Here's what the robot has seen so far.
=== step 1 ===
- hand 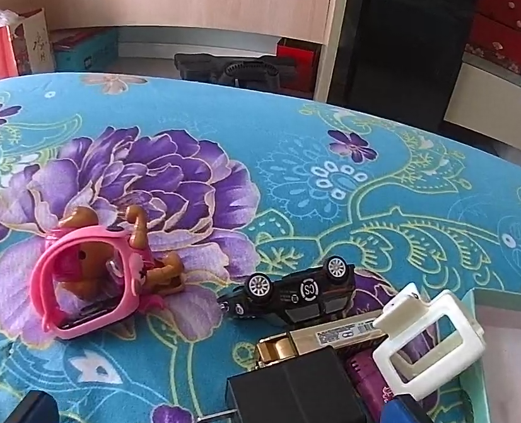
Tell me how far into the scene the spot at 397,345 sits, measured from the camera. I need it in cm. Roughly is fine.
17 cm
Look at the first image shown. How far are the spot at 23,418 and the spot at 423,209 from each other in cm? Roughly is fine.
29 cm
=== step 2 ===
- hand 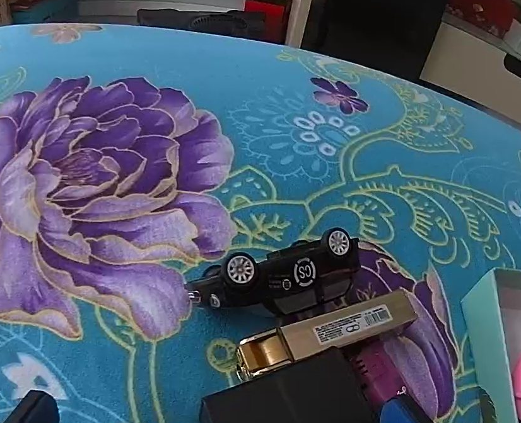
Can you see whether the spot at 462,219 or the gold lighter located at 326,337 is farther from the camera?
The spot at 462,219
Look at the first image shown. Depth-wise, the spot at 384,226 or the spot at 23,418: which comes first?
The spot at 23,418
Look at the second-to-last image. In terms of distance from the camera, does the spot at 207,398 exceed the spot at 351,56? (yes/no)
No
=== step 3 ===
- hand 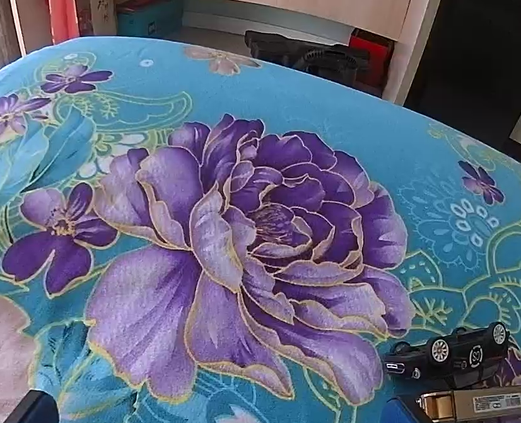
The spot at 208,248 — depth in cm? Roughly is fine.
21 cm
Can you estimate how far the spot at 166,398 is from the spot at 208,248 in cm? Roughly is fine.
8 cm
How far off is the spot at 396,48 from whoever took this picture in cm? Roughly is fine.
119 cm
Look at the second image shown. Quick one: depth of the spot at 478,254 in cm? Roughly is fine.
21 cm
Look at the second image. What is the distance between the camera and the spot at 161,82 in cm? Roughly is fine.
26 cm
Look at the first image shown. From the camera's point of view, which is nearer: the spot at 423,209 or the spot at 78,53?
The spot at 423,209
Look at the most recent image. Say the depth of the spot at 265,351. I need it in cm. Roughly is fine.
17 cm
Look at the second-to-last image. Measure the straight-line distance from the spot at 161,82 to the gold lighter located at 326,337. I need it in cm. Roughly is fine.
21 cm
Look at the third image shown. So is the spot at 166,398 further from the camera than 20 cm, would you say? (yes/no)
No
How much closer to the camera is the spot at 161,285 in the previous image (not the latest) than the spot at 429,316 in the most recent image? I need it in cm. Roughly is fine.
4 cm
